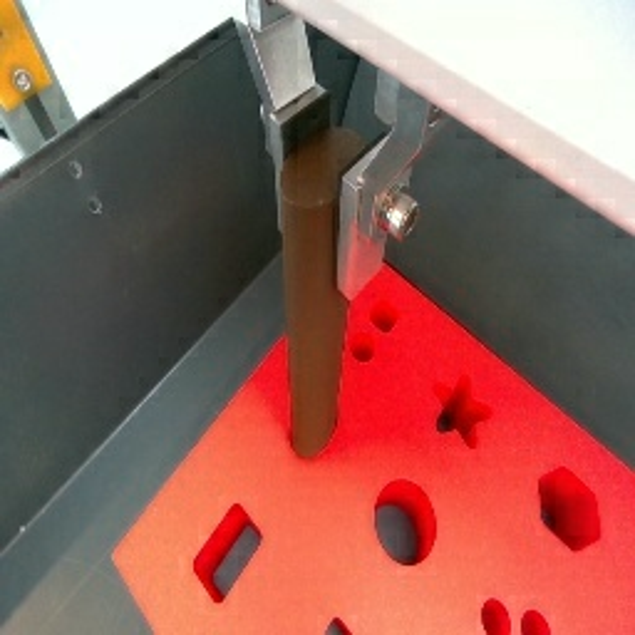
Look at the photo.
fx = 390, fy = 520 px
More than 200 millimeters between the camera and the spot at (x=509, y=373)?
Yes
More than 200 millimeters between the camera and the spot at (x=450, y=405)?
Yes
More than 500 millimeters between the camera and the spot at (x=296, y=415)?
No
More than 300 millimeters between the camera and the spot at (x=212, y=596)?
No
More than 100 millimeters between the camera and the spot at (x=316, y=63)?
Yes
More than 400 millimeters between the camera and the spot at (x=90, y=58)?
Yes
